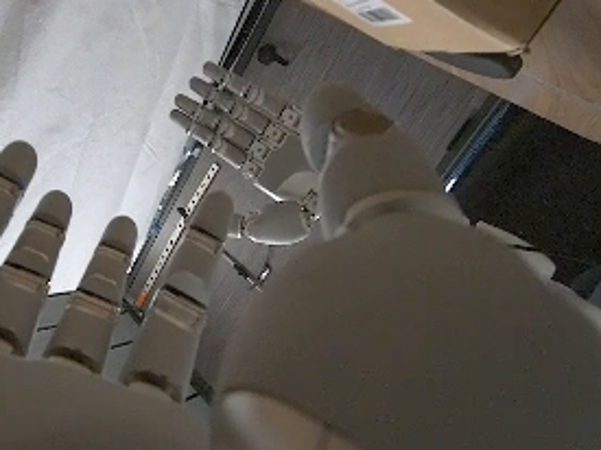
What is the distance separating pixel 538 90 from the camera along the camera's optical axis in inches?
29.41

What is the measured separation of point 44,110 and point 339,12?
75.0cm

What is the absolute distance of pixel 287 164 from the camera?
1.691 ft

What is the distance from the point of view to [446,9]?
221mm

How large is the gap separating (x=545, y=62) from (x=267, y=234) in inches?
12.86

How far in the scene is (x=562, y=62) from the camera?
58.3 centimetres

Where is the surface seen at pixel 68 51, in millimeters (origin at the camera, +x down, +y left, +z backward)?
(-307, 427, -837)

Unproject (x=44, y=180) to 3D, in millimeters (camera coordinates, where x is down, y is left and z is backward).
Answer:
(-92, 538, -934)

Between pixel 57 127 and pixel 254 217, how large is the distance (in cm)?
61.5

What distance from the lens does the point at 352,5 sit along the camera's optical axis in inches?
11.04

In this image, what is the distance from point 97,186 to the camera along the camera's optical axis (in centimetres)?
108.4

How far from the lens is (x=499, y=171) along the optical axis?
6.054 feet

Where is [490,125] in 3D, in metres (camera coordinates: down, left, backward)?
(-0.288, -0.554, -1.840)

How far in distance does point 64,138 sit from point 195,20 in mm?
395

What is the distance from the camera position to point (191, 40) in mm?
1119

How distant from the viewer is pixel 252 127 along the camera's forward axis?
1.687ft
